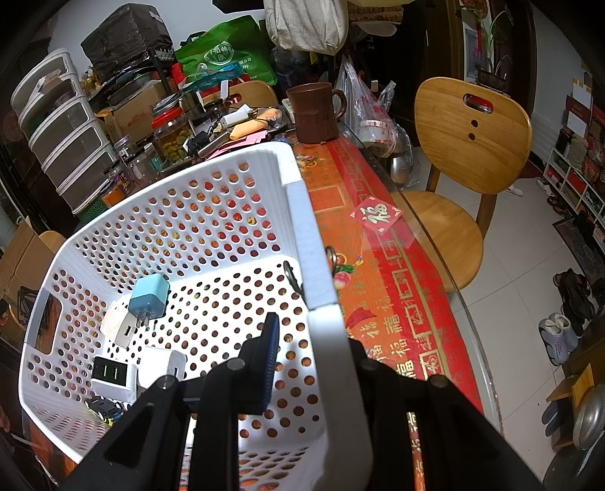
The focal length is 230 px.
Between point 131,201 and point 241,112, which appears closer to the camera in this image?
point 131,201

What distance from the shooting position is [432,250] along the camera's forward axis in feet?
0.72

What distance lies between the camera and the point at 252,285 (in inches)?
8.98

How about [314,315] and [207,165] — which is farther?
[207,165]

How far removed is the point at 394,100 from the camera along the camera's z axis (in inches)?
25.84

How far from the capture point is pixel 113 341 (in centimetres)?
18.7

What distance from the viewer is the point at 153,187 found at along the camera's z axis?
0.17 meters

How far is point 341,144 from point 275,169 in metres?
0.30

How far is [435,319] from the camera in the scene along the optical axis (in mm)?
177

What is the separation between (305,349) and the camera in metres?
0.18

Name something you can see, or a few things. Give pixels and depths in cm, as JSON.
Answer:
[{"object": "light blue plug", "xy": [148, 295], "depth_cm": 21.0}, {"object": "brown mug", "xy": [316, 111], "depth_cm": 37.2}, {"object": "white plug", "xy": [119, 323], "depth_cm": 19.9}, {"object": "wooden chair", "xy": [469, 140], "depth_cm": 51.5}]

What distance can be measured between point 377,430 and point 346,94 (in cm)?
77.8

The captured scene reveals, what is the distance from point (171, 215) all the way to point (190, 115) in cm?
46.1

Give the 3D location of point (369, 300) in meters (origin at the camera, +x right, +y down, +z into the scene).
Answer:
(0.063, 0.037, 0.203)

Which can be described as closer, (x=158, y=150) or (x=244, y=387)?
(x=244, y=387)

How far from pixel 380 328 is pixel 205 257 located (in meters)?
0.19

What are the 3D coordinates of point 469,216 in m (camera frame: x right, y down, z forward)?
(0.633, -0.160, 0.685)

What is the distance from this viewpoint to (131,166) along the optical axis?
0.42 m
